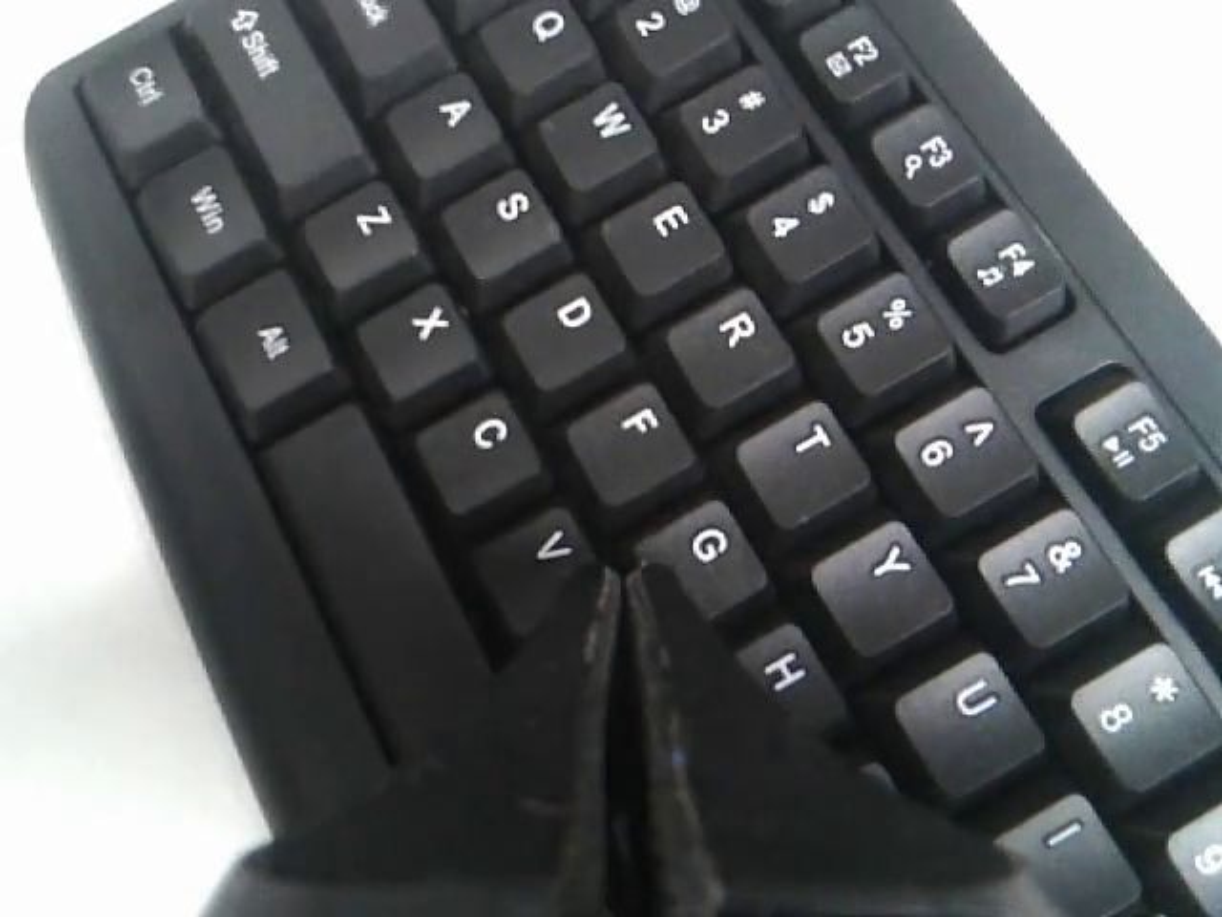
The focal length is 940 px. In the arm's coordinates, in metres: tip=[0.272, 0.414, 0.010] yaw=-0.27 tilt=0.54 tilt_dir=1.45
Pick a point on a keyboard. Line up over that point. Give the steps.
Keyboard: pixel (472, 300)
Going straight down, the gripper lands at: (622, 684)
Error right in the picture ≈ -0.023 m
Error up in the picture ≈ 0.053 m
Picture right, in the arm's axes = (cos(yaw), sin(yaw)) = (cos(-0.27), sin(-0.27)) = (0.964, -0.267)
Picture up, in the arm's axes = (-sin(yaw), cos(yaw)) = (0.267, 0.964)
Move = error right · picture right + error up · picture up = -0.023 · (0.964, -0.267) + 0.053 · (0.267, 0.964) = (-0.008, 0.057) m
New position = tip + move = (0.272, 0.414) + (-0.008, 0.057) = (0.264, 0.471) m
Distance to move = √((-0.008)² + 0.057²) = 0.058 m
Lined up to begin with (within 0.02 m)? 0.058 ≥ 0.02, so no
